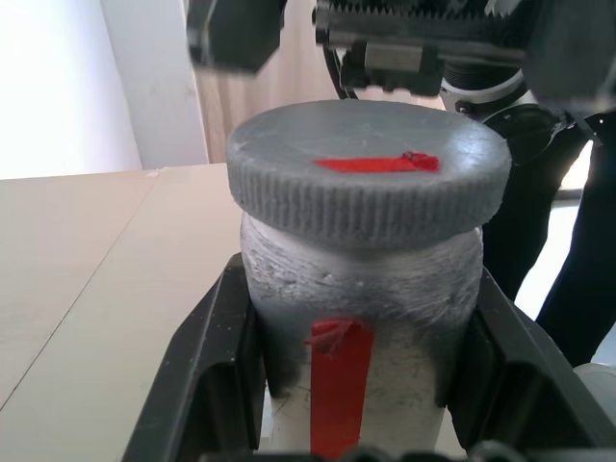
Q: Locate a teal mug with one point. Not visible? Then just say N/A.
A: N/A
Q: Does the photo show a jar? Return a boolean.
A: true
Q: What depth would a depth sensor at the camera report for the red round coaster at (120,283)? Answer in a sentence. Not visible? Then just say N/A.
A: N/A
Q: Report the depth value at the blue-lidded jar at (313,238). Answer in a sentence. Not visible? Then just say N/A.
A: N/A
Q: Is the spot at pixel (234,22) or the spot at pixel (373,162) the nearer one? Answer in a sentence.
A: The spot at pixel (234,22) and the spot at pixel (373,162) differ in depth, and the closer of them is the spot at pixel (373,162).
